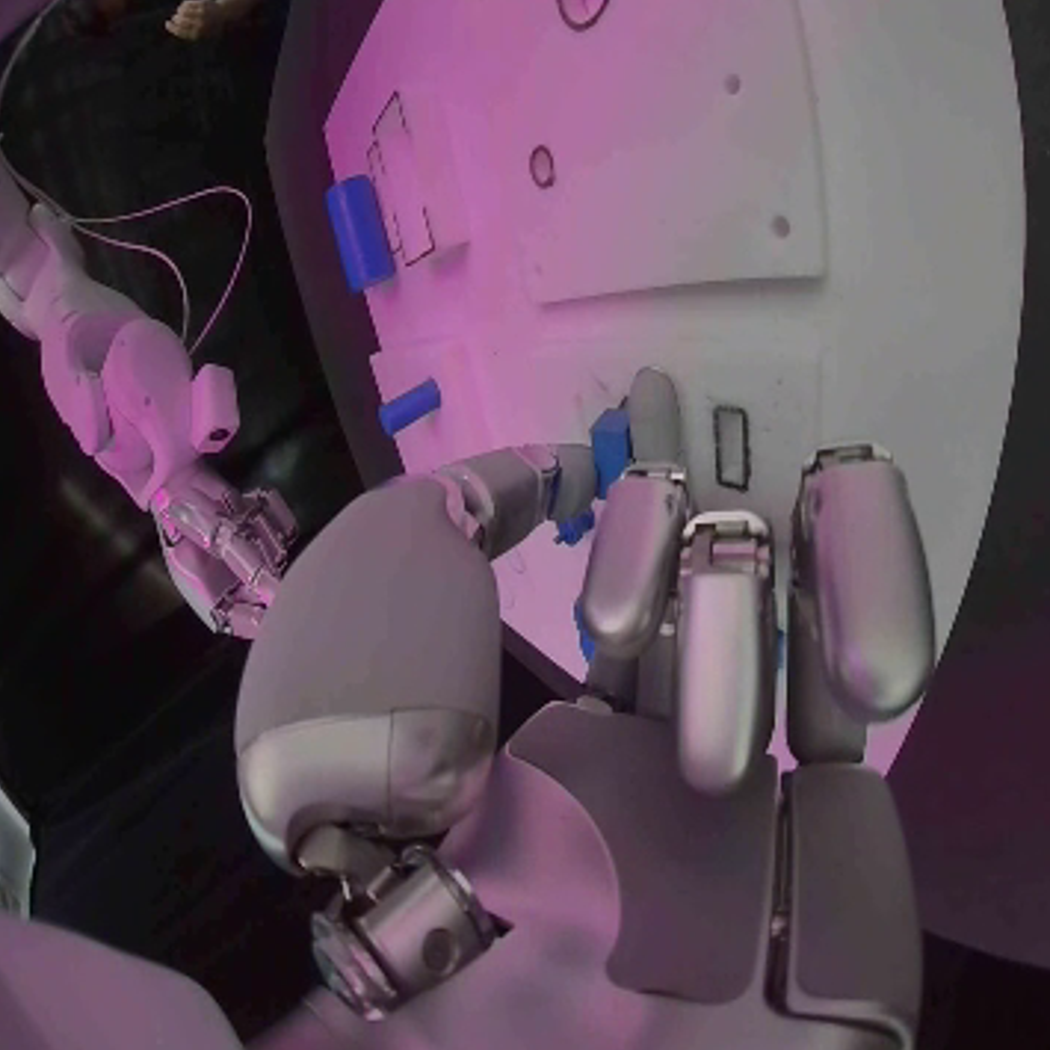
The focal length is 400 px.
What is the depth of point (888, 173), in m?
0.07
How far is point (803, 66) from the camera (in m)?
0.07
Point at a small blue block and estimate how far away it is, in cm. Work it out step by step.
Position in the image: (359, 226)
Edge pixels: (346, 183), (375, 285)
Size in the image = sqrt((375 - 346)**2 + (285 - 183)**2) = 106 px
Actual size ~ 5.7 cm
Depth = focal length * actual size / size in the image = 400 * 5.7 / 106 = 21.5 cm
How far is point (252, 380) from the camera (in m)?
0.63
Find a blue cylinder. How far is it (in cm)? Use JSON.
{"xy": [424, 400], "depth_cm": 23.6}
